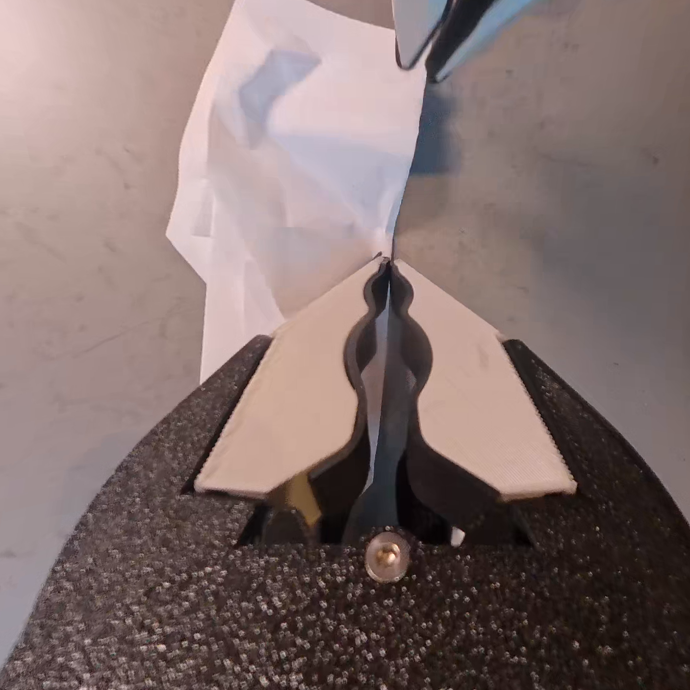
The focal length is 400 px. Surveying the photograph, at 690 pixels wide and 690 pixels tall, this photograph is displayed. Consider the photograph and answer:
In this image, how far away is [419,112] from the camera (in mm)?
151

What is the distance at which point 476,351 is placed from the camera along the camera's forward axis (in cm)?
9.1

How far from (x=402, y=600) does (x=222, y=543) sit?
0.027 metres

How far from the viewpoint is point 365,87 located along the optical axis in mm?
150

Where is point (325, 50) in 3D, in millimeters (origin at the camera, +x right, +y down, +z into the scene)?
(-7, -118, 149)

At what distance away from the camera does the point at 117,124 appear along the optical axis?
0.140m

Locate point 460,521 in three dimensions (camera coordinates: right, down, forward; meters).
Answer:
(0.022, 0.032, 0.074)

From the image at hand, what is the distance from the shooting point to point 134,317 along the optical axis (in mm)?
140

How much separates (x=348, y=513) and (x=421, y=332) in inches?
3.18

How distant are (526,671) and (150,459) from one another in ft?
0.207

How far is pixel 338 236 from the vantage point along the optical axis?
15.0 centimetres

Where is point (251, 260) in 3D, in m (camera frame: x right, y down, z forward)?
(-0.032, -0.031, 0.145)

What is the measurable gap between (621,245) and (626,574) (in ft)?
0.549

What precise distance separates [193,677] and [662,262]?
0.733 ft

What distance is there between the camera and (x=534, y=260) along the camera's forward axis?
16.1 cm

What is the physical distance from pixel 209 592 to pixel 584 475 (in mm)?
58

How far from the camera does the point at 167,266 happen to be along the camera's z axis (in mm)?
142

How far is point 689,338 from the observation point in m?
0.172
